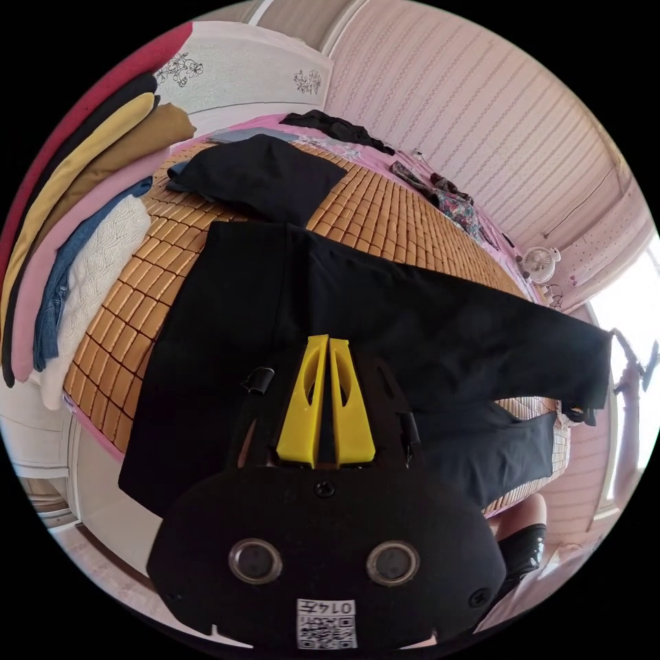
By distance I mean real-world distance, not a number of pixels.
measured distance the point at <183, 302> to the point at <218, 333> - 66 mm
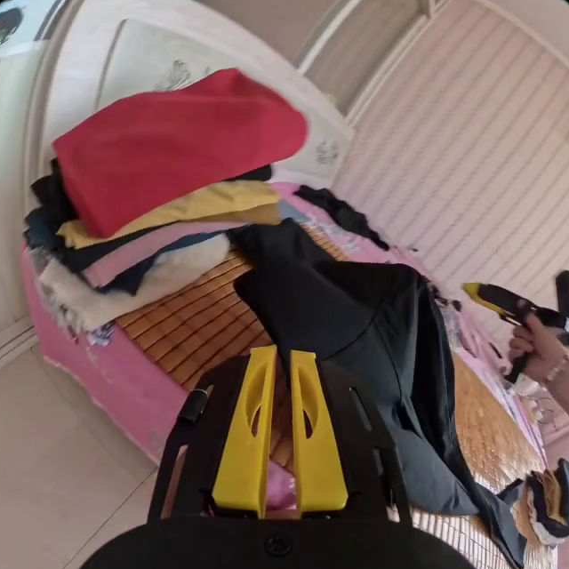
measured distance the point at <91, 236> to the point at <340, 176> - 2309 mm
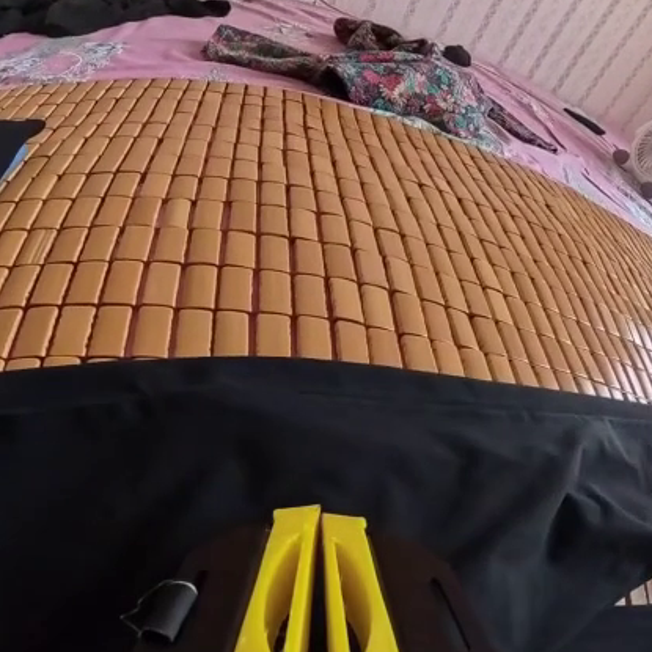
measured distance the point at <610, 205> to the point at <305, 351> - 913 mm
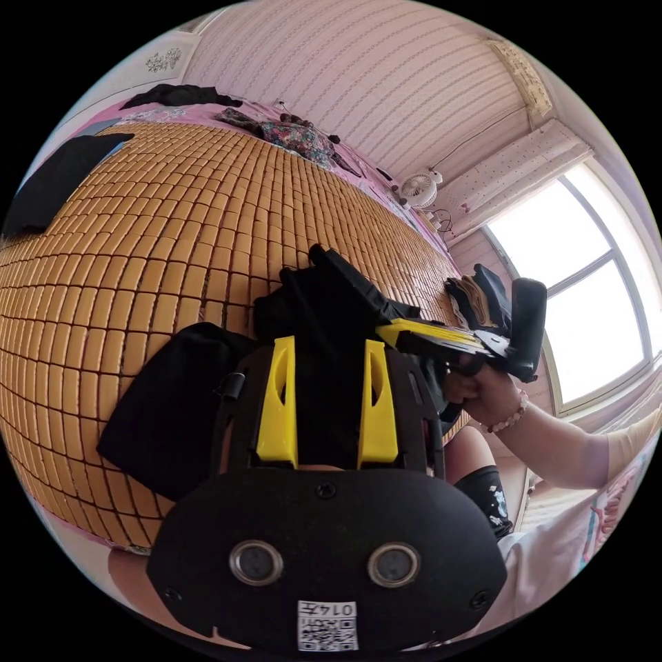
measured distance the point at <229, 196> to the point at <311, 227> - 179 mm
